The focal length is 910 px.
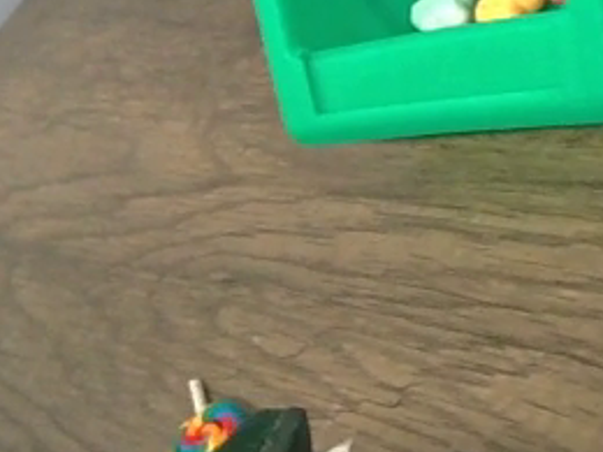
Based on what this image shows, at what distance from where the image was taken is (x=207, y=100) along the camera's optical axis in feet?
1.349

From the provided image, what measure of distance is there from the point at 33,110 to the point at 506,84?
373 millimetres

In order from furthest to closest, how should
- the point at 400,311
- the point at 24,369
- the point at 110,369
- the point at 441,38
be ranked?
the point at 24,369
the point at 110,369
the point at 400,311
the point at 441,38

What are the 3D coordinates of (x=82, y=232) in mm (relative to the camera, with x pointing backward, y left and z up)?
(-413, 93, -2)

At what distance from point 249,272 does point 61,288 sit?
11.2 cm

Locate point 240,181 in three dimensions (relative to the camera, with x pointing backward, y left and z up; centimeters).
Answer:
(-35.4, 2.3, 1.7)

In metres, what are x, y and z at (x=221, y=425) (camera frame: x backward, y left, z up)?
(-0.274, 0.022, -0.057)

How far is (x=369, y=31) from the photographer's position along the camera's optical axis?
301mm

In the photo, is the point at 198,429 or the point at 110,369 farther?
the point at 110,369

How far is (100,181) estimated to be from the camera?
16.95 inches

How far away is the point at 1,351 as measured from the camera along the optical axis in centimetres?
39.8

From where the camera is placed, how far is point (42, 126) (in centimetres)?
51.4

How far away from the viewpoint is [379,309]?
26.6 centimetres

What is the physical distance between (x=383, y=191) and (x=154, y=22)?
255mm

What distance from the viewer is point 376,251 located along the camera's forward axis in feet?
0.923

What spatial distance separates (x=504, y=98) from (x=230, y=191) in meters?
0.150

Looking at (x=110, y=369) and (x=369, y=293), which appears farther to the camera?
(x=110, y=369)

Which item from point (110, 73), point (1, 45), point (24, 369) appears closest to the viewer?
point (24, 369)

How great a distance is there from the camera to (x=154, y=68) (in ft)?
1.537

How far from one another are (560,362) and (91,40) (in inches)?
15.92

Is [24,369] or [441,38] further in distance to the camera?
[24,369]

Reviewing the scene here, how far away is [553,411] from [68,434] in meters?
0.186

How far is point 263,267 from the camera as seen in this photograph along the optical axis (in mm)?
315
